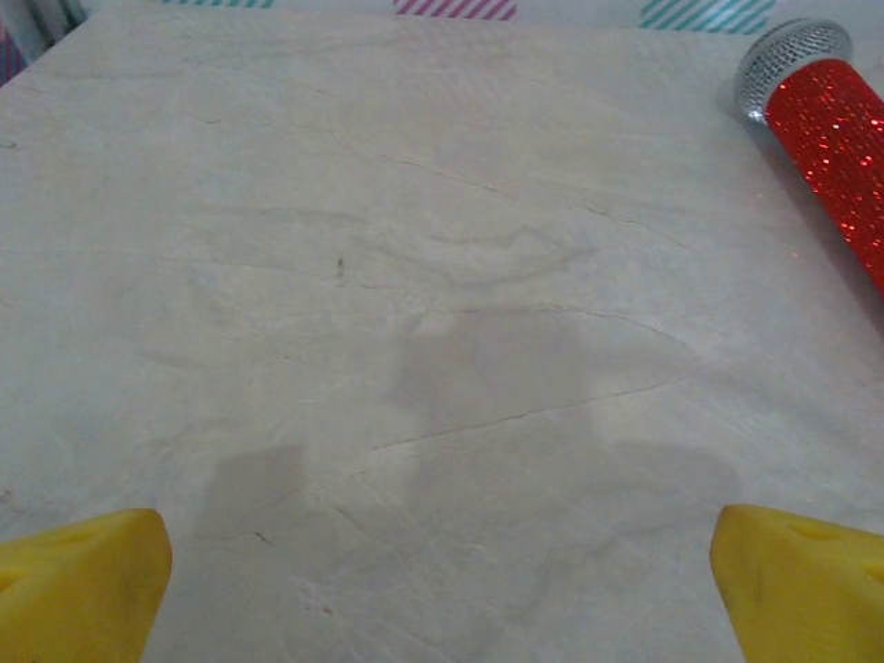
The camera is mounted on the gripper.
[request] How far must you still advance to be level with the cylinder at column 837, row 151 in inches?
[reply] That'd be 6.5 inches.
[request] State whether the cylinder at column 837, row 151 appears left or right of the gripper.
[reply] I'm going with right.
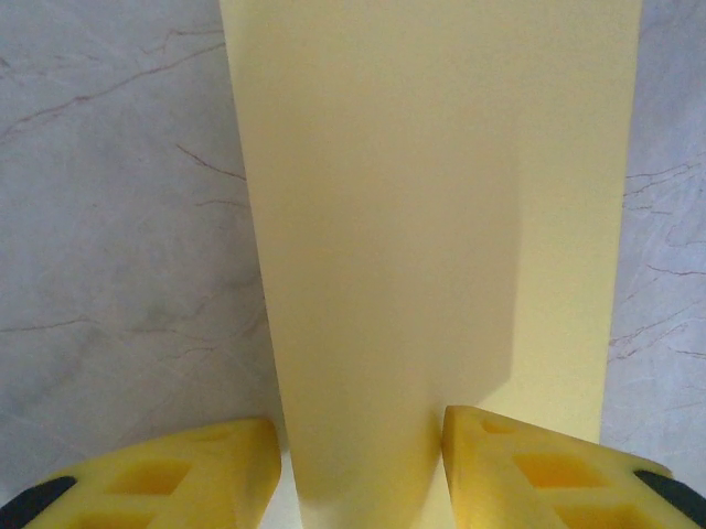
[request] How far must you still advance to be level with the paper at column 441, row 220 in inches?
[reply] That'd be 0.6 inches.
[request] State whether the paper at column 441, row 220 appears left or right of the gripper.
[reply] I'm going with right.
